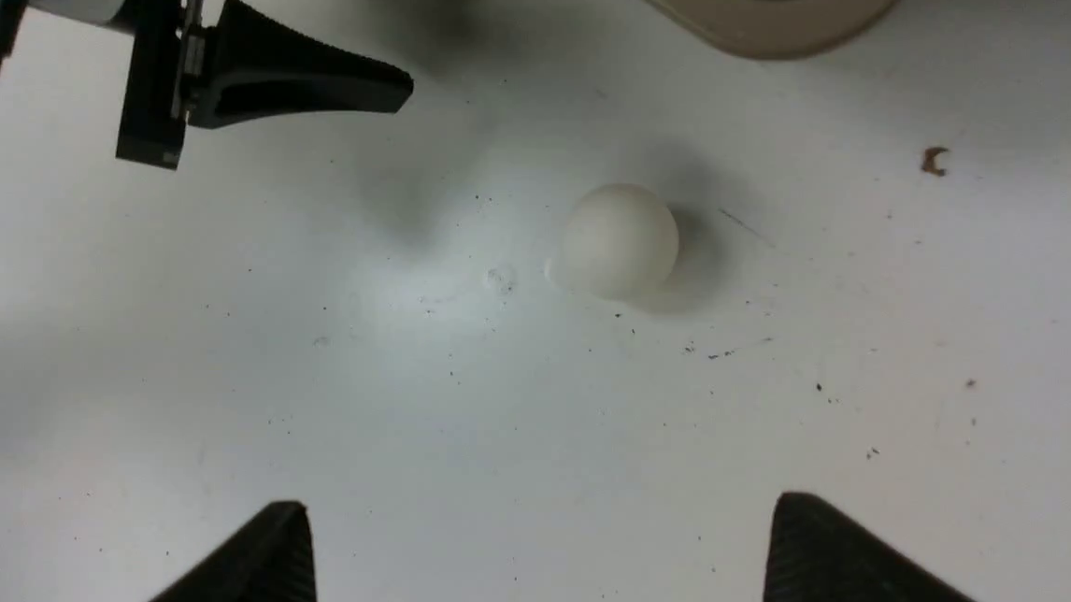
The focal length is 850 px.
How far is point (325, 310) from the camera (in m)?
0.38
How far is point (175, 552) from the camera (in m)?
0.39
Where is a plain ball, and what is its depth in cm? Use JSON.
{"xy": [618, 251], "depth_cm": 31.1}
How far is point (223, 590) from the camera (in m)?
0.09
